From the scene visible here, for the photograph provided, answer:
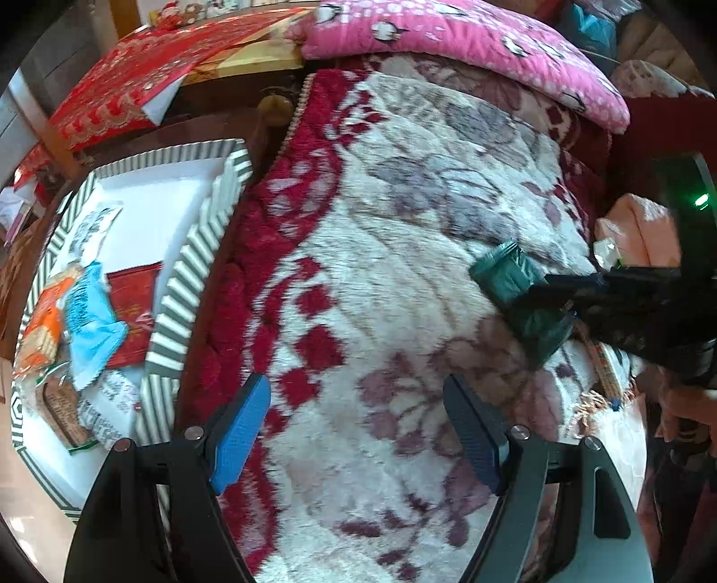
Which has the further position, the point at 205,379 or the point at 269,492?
the point at 205,379

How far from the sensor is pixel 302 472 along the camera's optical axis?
146 millimetres

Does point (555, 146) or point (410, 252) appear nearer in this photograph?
point (410, 252)

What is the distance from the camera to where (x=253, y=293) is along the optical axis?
194mm

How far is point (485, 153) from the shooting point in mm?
265

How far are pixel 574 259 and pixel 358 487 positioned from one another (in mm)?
287

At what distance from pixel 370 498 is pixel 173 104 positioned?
70.8cm

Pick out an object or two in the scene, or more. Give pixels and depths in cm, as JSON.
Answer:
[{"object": "striped tray", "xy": [188, 269], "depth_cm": 14.7}]

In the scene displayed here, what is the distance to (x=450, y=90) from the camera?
275 mm

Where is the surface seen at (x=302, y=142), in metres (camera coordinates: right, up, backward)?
(-0.060, 0.175, -0.262)

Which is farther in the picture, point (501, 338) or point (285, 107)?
point (285, 107)

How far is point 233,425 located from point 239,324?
122mm

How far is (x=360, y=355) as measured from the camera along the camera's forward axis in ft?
0.570

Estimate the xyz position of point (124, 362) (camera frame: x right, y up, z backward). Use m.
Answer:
(-0.148, -0.038, -0.125)

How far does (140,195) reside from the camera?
0.201 metres

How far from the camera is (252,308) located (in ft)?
0.624

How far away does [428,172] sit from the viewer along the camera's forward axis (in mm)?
238

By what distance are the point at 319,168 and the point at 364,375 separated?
0.187 metres
